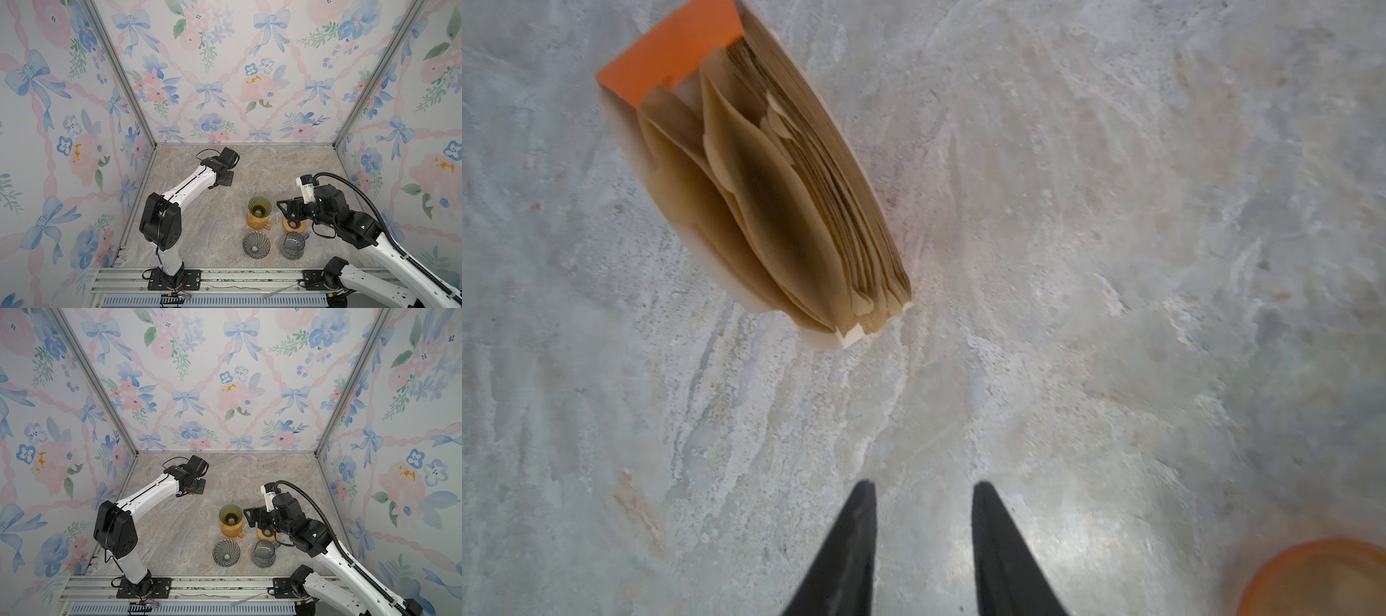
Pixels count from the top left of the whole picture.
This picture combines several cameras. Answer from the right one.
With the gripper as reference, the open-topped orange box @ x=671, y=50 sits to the left.
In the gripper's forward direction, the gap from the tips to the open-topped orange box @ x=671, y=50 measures 0.088 m.
